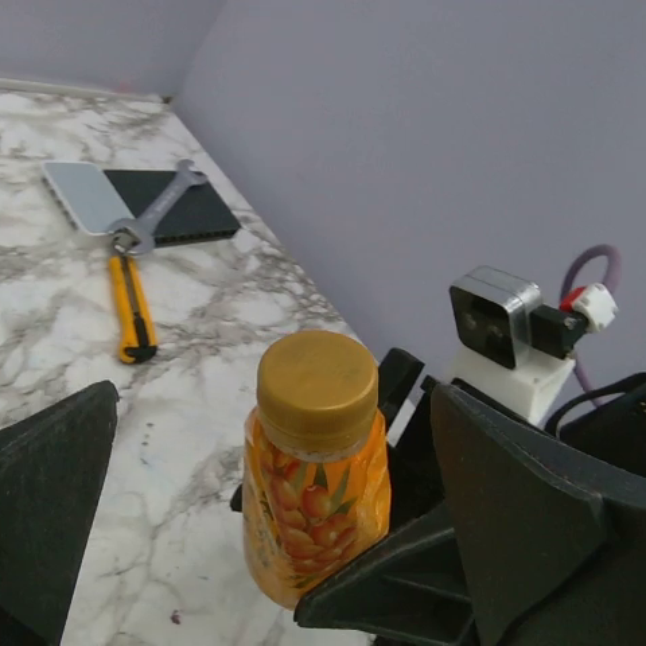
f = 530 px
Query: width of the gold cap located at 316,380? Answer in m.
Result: approx. 0.038 m
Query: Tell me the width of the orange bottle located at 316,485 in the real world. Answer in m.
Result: approx. 0.052 m
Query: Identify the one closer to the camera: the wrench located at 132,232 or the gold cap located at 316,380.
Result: the gold cap
